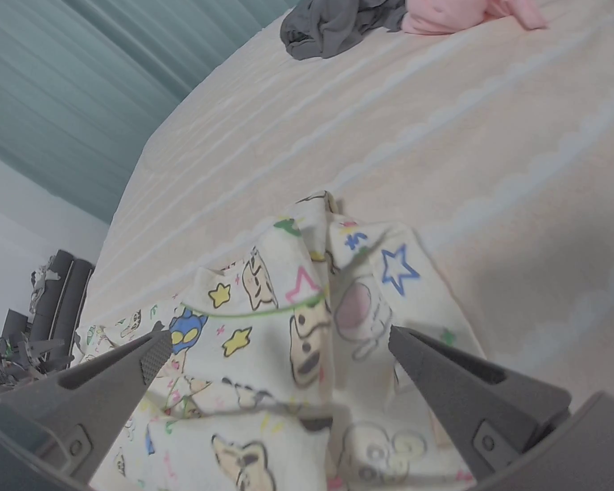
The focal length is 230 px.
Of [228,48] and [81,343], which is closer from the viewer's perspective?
[81,343]

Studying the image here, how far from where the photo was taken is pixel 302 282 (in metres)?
0.111

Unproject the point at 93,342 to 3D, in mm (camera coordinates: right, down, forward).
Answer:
(-327, 167, 259)

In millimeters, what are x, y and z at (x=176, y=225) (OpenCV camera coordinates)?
(-196, -27, 313)

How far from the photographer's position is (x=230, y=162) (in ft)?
0.983

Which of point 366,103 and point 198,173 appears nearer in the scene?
point 366,103

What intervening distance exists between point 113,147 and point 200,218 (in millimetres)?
1797

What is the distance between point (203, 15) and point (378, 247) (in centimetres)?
153.5

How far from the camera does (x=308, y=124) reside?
23.7 centimetres

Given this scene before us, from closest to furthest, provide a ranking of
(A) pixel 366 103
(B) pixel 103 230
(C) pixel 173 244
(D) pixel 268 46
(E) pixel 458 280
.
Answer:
(E) pixel 458 280 → (A) pixel 366 103 → (C) pixel 173 244 → (D) pixel 268 46 → (B) pixel 103 230

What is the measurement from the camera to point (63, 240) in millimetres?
1320

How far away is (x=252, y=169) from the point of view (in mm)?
260

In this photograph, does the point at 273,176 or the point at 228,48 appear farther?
the point at 228,48

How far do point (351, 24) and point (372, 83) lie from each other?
4.97 inches

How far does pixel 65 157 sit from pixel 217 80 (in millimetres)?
1680

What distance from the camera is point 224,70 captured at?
702 mm

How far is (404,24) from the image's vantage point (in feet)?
0.667

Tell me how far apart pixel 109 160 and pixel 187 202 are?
1.807 meters

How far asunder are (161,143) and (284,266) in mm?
880

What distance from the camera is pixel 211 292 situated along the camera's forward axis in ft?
0.605

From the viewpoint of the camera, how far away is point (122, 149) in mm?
1322

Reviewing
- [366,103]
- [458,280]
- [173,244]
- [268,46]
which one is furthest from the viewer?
[268,46]

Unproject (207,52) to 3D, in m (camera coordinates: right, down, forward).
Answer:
(-0.555, -1.129, 0.989)
